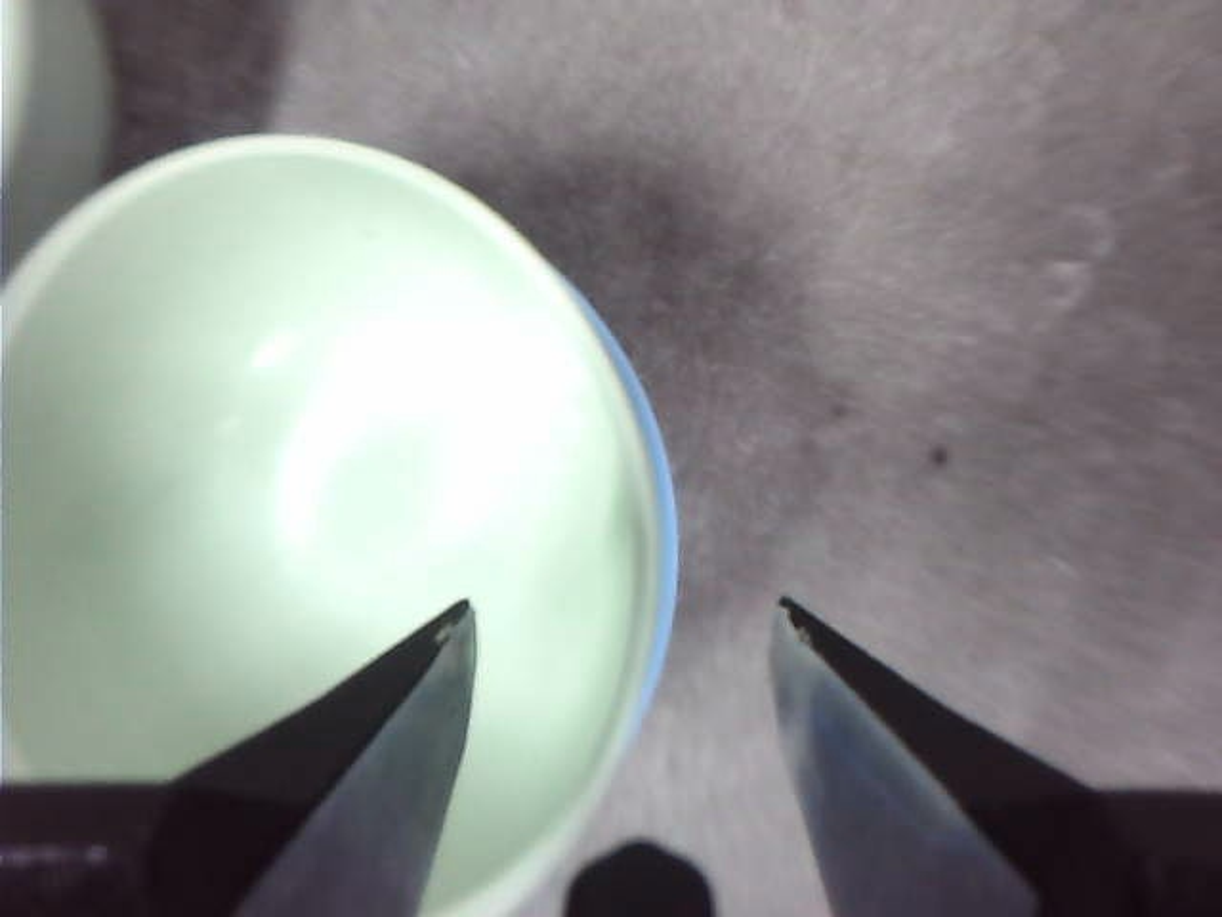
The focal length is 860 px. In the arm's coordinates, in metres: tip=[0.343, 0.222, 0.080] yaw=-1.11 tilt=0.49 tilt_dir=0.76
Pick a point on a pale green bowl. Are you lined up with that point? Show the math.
Pale green bowl: pixel (316, 411)
Spot straight below the gripper: (626, 621)
Gap right in the image ~ -0.081 m
Gap up in the image ~ 0.041 m
Image right, in the arm's axes = (cos(yaw), sin(yaw)) = (cos(-1.11), sin(-1.11)) = (0.445, -0.896)
Image up, in the arm's axes = (-sin(yaw), cos(yaw)) = (0.896, 0.445)
Move = gap right * image right + gap up * image up = -0.081 * (0.445, -0.896) + 0.041 * (0.896, 0.445) = (0.001, 0.091) m
New position = tip + move = (0.343, 0.222) + (0.001, 0.091) = (0.344, 0.313) m
Distance to move = sqrt(0.001**2 + 0.091**2) = 0.091 m
Lined up (within 0.02 m)? 0.091 >= 0.02, so no
